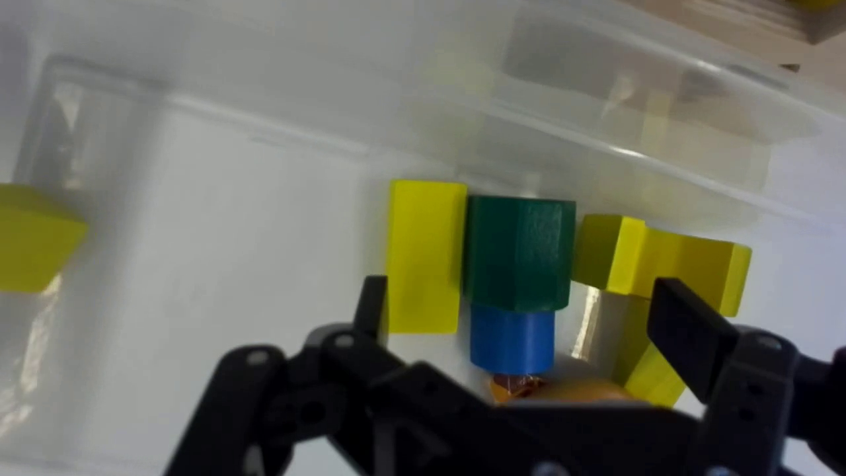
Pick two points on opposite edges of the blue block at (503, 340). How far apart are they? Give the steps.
Actual size ≈ 3.4 cm
Edges: (470, 338), (554, 344)
Size in pixels = √((554 - 470)² + (344 - 338)²) = 84 px
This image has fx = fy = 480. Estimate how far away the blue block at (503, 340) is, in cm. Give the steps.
Distance from the camera = focal length × actual size / size in pixels = 480 × 3.4 / 84 = 19.4 cm
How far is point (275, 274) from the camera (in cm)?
19.5
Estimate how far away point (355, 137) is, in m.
0.20
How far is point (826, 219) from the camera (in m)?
0.24
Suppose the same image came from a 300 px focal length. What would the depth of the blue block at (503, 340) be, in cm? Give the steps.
Distance from the camera = focal length × actual size / size in pixels = 300 × 3.4 / 84 = 12.1 cm
